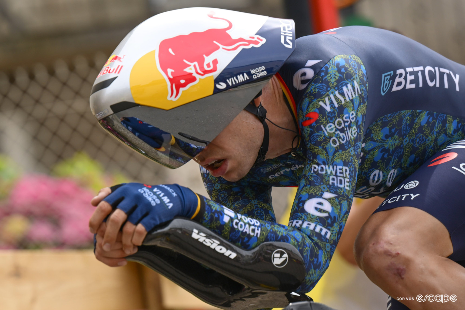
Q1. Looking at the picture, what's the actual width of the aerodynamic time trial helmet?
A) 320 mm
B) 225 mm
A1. B

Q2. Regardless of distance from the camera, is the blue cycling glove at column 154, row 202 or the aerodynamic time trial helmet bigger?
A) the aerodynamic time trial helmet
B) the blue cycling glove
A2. A

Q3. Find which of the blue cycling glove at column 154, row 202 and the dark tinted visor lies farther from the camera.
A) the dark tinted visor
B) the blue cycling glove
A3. A

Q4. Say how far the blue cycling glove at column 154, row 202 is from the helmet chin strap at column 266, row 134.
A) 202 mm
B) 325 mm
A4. B

